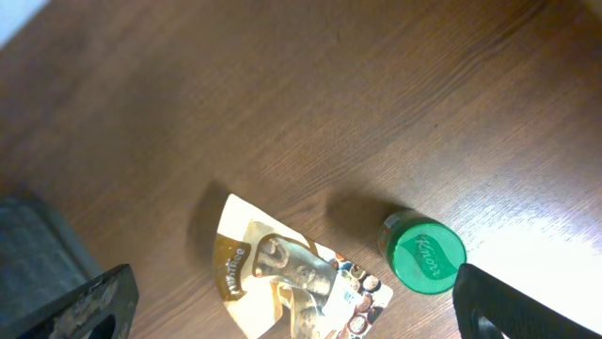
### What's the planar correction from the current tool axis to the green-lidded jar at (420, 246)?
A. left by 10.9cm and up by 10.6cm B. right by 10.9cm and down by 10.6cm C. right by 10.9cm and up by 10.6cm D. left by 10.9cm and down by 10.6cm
B

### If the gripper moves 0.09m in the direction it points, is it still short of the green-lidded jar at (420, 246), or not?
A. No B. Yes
B

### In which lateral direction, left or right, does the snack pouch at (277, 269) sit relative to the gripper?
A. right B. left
B

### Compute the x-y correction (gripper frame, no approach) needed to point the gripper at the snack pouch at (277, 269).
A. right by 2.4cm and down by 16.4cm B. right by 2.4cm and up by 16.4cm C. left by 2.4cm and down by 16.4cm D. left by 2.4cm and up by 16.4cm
C

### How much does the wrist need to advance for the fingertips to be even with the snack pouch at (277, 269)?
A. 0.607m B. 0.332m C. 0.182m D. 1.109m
C

